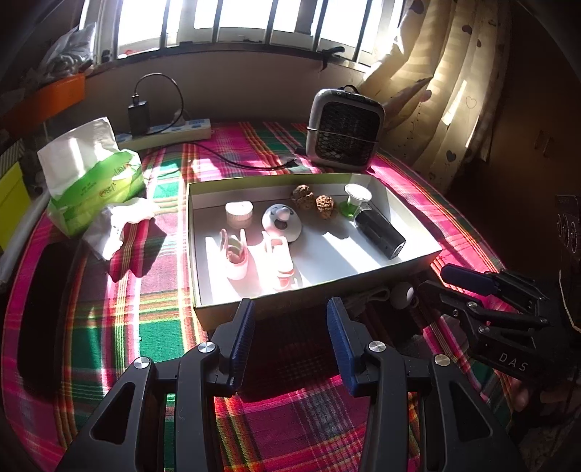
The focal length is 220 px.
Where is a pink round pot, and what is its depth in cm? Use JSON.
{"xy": [238, 214], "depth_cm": 21.1}
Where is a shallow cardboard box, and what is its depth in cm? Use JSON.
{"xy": [254, 189], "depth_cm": 24.5}
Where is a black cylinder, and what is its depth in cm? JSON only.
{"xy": [380, 232], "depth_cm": 22.4}
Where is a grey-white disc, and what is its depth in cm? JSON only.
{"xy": [281, 223], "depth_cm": 21.2}
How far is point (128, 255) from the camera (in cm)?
17.9
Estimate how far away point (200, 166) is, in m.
0.304
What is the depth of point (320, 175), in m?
0.264
